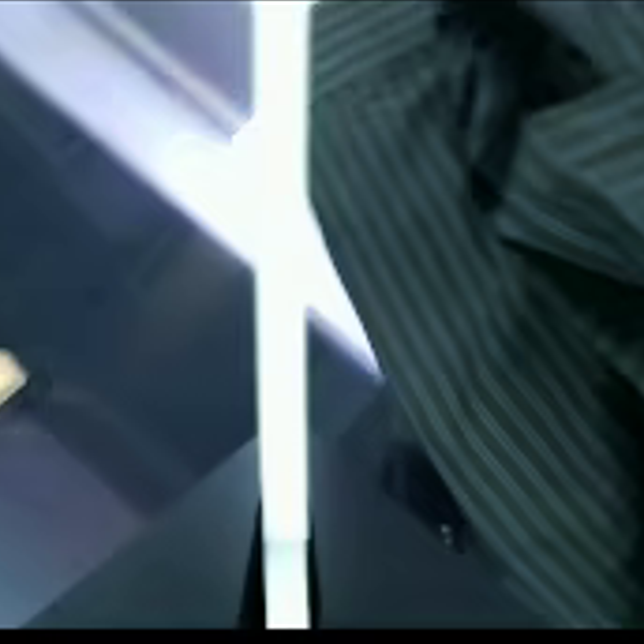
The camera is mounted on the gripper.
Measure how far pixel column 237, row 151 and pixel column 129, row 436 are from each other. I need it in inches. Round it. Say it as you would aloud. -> Six inches.
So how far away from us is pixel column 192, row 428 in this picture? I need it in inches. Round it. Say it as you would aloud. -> Eighteen inches.
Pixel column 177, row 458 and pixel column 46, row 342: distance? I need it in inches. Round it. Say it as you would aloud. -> Four inches.
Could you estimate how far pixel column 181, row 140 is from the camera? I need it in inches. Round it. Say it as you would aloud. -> Nineteen inches.
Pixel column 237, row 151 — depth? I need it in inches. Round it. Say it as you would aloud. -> Nineteen inches.
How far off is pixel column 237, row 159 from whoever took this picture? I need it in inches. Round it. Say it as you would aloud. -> Nineteen inches.
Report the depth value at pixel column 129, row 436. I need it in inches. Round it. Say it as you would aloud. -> Eighteen inches.
